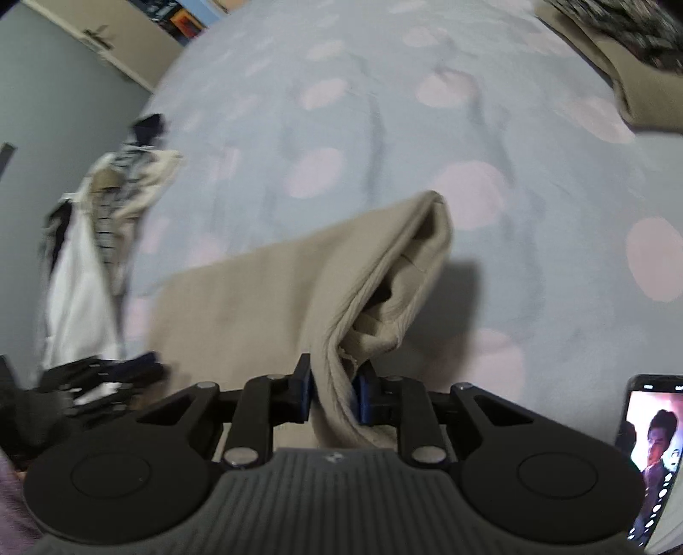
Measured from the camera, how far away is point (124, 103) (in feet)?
4.479

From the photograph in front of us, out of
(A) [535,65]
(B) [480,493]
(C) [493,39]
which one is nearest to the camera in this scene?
(B) [480,493]

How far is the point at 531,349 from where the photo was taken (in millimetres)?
190

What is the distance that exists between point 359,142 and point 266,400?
307 millimetres

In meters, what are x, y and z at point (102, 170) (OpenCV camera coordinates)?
(-0.465, -0.239, 0.482)

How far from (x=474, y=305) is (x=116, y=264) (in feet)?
1.801

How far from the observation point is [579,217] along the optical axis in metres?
0.193

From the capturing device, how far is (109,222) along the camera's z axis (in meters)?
0.459

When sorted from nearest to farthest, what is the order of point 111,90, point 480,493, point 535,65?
point 480,493 → point 535,65 → point 111,90

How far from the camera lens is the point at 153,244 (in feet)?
1.544

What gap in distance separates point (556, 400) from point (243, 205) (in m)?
0.378

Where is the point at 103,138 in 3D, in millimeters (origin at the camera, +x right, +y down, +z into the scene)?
(-1299, -846, 1288)

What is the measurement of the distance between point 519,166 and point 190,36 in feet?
12.888

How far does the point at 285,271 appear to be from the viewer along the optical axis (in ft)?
0.806

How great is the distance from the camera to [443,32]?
0.324 m

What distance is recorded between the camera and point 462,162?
0.257 m

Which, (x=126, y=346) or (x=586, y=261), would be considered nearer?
(x=586, y=261)

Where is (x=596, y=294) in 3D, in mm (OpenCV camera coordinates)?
(187, 3, 174)

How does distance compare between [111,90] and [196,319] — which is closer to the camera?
[196,319]

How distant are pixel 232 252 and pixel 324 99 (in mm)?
238

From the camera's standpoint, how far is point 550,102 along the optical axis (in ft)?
0.742

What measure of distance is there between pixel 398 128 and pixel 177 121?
0.620m

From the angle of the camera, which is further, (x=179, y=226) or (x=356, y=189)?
(x=179, y=226)
